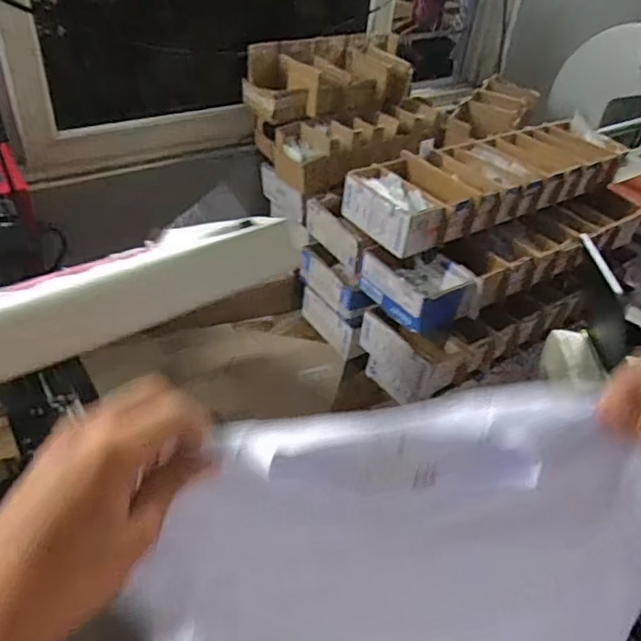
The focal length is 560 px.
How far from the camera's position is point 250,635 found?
1.074 ft

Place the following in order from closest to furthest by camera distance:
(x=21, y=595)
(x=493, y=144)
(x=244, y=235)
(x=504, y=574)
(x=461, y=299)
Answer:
(x=21, y=595) → (x=504, y=574) → (x=244, y=235) → (x=461, y=299) → (x=493, y=144)

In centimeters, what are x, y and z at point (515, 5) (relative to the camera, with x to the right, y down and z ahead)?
(46.4, -75.1, 133.4)

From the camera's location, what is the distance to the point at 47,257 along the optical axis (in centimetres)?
93.7

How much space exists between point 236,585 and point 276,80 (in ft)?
3.10

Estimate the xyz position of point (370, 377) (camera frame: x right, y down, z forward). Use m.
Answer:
(0.089, 0.103, 1.007)

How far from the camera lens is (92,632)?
0.51 meters

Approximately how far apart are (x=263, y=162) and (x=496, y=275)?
53.4 centimetres

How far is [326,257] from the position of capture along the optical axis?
3.396 ft

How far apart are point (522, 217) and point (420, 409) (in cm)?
81.5

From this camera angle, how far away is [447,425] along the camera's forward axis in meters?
0.31

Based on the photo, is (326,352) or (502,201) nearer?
(502,201)

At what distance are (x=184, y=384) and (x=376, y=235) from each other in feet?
1.33

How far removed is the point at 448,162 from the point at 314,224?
26.4 centimetres

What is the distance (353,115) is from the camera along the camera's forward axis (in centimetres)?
107.6

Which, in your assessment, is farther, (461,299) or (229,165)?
(229,165)

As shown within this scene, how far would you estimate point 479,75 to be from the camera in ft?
4.85

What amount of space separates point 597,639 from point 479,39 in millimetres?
1469

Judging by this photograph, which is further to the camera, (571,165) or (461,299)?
(571,165)

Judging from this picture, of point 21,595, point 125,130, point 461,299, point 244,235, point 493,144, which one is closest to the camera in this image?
point 21,595

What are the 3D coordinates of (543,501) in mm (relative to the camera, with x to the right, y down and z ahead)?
(126, 103, 317)

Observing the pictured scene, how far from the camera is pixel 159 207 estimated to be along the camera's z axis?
3.498 feet

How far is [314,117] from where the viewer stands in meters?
1.03
